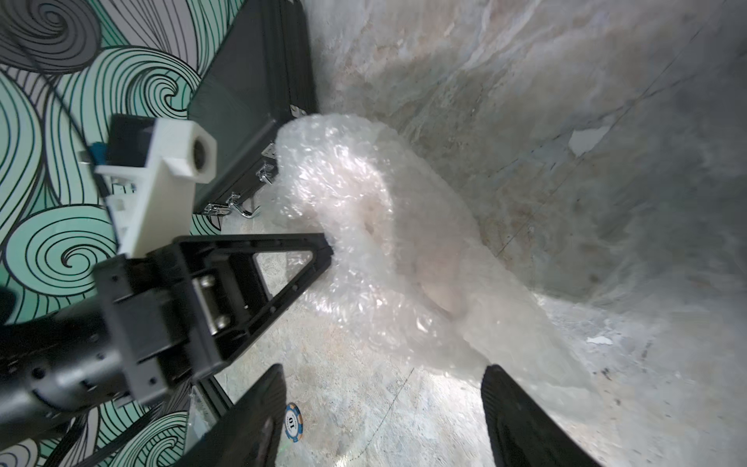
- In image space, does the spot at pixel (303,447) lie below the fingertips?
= yes
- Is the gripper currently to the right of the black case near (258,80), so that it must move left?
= yes
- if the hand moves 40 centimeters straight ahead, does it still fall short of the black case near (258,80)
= no
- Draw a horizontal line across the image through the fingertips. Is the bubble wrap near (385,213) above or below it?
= above
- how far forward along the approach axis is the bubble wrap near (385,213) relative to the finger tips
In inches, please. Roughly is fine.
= 2
